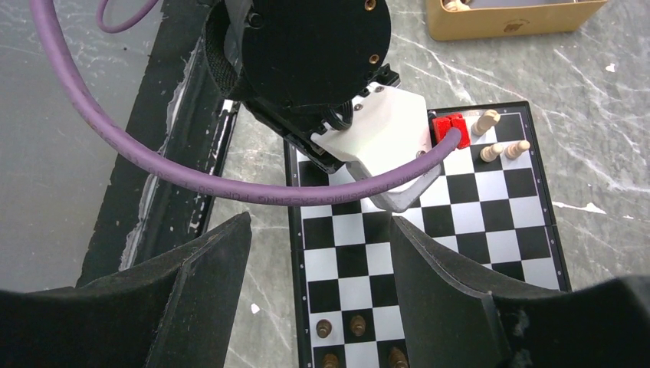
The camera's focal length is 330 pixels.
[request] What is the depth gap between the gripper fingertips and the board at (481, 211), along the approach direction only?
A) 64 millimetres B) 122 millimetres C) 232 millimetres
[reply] B) 122 millimetres
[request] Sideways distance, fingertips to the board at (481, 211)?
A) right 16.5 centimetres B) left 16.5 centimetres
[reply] A) right 16.5 centimetres
